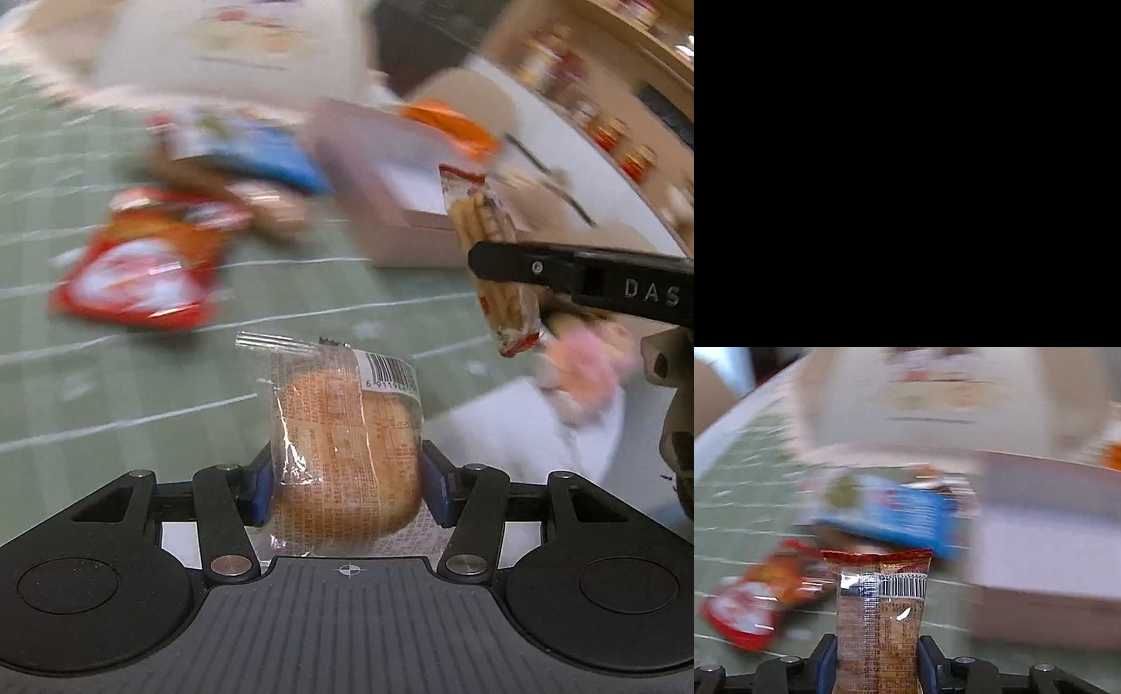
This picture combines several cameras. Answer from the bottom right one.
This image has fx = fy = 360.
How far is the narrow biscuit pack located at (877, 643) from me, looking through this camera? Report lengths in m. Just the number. 0.119
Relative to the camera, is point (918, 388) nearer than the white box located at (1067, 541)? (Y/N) N
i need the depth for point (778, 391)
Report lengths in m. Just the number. 0.812
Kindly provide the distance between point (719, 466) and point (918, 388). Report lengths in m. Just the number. 0.333
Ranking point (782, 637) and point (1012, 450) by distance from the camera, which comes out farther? point (1012, 450)
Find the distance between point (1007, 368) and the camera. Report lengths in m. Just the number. 0.453
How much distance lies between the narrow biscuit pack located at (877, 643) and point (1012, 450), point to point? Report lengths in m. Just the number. 0.394
